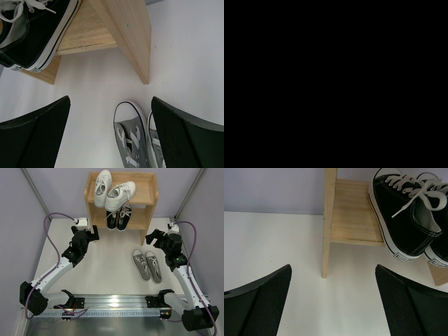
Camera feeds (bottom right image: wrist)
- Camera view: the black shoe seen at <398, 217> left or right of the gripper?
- Right.
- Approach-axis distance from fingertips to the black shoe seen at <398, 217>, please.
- 11.9 centimeters.
